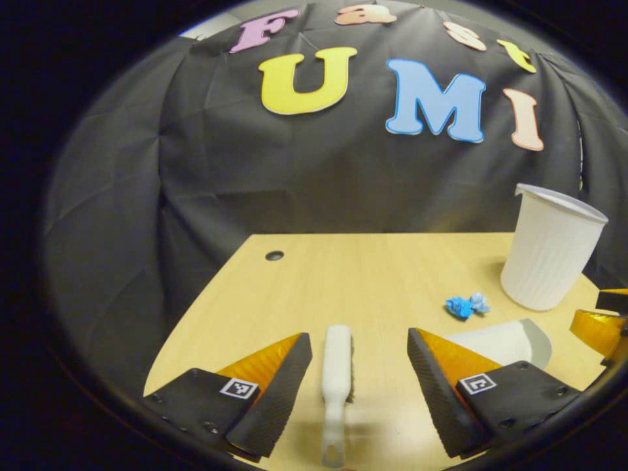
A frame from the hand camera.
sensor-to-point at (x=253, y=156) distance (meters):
0.616
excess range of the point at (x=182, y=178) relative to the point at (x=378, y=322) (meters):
0.338
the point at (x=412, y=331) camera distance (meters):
0.119
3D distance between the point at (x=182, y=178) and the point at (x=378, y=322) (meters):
0.850
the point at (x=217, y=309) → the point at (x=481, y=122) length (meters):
0.958
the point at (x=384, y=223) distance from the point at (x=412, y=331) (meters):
0.584
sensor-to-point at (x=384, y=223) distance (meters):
0.664
